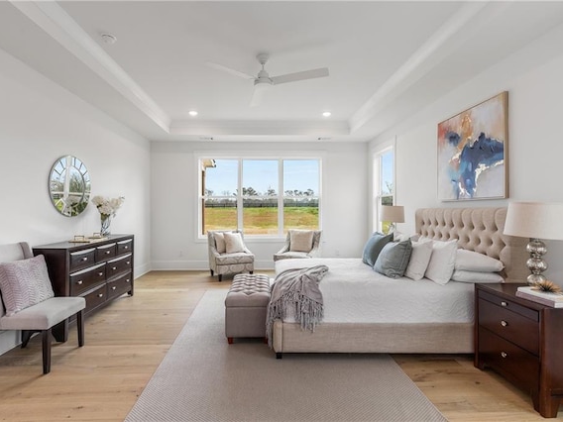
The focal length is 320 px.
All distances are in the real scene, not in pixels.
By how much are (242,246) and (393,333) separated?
3.68m

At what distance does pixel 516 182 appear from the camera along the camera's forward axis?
9.66 ft

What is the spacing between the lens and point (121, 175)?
5.16 meters

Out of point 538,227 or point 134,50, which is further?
point 134,50

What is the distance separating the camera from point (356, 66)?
366 cm

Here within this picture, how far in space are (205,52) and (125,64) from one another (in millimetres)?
973

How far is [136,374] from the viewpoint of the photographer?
2.45m

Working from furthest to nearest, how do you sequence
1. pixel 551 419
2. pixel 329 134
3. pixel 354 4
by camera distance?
pixel 329 134 > pixel 354 4 > pixel 551 419

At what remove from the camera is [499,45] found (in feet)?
9.18

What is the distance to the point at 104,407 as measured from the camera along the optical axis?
2038mm

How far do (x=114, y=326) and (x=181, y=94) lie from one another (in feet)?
10.1

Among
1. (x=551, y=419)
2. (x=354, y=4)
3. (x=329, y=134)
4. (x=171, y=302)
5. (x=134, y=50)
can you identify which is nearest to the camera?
(x=551, y=419)

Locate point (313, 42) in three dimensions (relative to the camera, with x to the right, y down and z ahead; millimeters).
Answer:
(301, -1603, 3096)

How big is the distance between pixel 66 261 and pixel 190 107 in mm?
3012

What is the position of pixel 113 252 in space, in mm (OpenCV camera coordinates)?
(-2106, 514, 3974)

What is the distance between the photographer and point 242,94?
4.44m

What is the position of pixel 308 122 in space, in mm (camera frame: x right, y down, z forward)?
(494, -1635, 6012)

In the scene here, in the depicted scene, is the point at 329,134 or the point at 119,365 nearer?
the point at 119,365

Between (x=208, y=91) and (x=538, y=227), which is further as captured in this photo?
(x=208, y=91)

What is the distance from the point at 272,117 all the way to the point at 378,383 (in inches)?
175

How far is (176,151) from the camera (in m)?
6.56

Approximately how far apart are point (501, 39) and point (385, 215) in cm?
261

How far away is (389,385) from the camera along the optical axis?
2.35 metres
